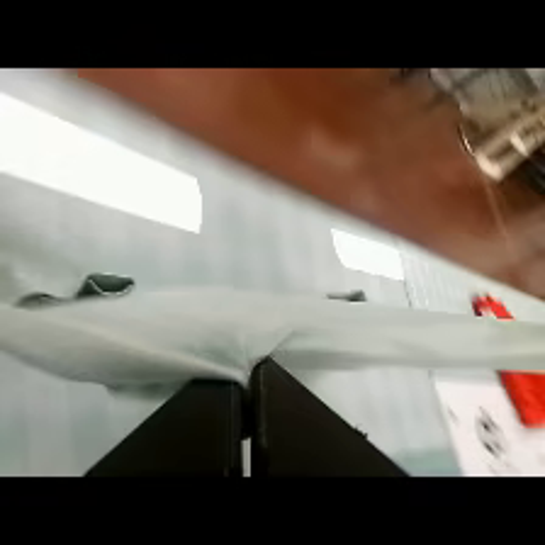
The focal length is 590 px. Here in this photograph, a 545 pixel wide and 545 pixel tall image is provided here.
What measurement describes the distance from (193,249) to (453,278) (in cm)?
72.8

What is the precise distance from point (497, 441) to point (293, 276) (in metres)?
0.565

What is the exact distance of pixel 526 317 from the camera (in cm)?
147.1

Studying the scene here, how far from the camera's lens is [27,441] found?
46.1 cm

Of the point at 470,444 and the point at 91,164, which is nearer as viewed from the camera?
the point at 91,164

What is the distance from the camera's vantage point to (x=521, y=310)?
1.464 m

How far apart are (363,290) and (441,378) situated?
0.232 metres

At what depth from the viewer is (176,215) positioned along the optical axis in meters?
0.690

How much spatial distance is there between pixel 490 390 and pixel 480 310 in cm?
18.7

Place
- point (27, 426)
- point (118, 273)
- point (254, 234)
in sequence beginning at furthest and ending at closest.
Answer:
point (254, 234) > point (118, 273) > point (27, 426)

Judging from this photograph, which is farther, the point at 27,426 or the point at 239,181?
the point at 239,181

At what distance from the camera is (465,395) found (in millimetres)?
1063

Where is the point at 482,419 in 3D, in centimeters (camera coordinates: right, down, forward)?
(42.1, 25.4, 107.4)

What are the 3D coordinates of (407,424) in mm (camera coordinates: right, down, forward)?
(234, 217, 890)

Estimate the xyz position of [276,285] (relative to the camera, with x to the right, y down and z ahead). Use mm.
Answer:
(30, 5, 783)

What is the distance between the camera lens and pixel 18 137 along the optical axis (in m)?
0.568

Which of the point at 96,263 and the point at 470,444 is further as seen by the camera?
the point at 470,444

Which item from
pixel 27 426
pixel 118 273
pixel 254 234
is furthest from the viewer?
pixel 254 234

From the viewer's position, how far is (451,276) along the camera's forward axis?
122.6cm

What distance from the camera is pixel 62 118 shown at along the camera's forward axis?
623 mm

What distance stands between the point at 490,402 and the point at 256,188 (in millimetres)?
650

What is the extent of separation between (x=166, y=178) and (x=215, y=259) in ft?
0.368

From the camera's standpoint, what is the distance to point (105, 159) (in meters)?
0.634
